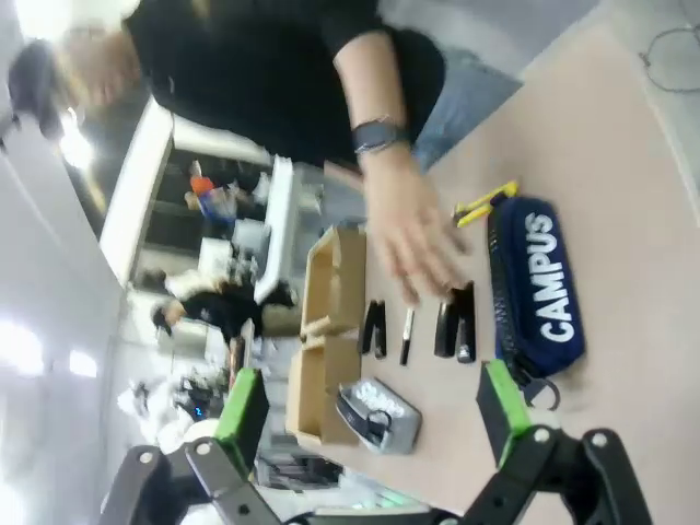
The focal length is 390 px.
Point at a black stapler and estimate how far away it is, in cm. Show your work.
Position in the image: (455, 330)
Edge pixels: (436, 323), (475, 323)
Apparent size = 475 - 436 = 39 px
True size ≈ 5.4 cm
Depth = focal length × true size / apparent size = 390 × 5.4 / 39 = 54.0 cm
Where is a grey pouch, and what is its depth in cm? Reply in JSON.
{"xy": [383, 420], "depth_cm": 58.8}
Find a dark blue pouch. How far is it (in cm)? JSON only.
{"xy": [540, 339], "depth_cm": 35.9}
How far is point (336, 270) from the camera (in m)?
0.902
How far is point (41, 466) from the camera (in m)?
2.308
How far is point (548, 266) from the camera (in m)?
0.391
